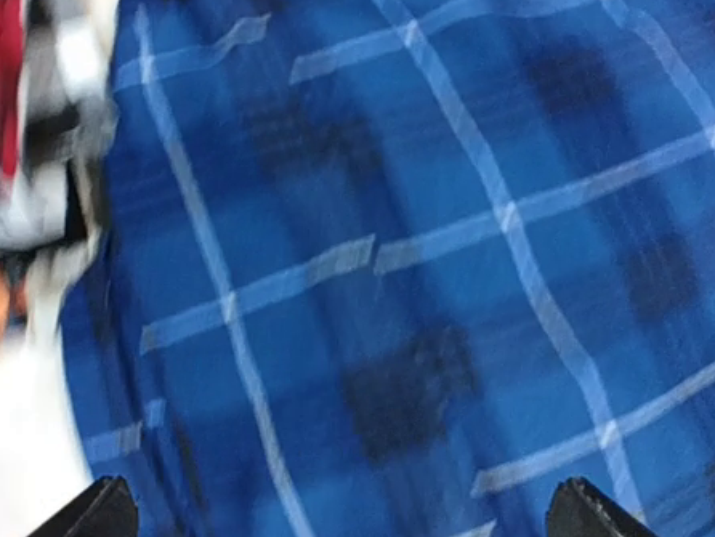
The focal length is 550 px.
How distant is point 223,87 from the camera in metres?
0.241

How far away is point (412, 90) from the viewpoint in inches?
9.64

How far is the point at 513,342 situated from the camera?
0.717ft

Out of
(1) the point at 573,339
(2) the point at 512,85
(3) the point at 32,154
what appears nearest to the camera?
(3) the point at 32,154

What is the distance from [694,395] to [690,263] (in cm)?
6.2

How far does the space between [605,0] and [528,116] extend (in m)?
0.093

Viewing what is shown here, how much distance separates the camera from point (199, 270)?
0.228 metres

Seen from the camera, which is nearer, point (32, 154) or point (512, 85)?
point (32, 154)

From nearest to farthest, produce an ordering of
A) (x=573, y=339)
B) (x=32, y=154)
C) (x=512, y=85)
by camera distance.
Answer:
(x=32, y=154), (x=573, y=339), (x=512, y=85)

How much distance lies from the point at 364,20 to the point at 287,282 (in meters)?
0.134

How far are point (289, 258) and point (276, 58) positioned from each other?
98 mm

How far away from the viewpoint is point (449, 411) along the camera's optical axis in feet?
0.688

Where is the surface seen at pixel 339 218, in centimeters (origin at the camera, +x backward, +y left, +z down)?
(-23.3, 0.8, -2.1)

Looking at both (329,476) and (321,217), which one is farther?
(321,217)

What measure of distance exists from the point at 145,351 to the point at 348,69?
15.9cm

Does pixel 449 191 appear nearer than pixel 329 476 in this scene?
No

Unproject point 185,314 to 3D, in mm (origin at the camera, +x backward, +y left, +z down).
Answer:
(-224, 73, 20)

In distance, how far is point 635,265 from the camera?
231mm

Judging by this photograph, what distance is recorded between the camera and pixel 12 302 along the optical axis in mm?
224

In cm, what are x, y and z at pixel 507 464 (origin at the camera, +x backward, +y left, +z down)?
(-20.2, -5.9, 7.8)

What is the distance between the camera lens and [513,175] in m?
0.238

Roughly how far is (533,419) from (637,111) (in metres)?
0.160

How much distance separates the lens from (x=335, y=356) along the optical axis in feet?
0.708
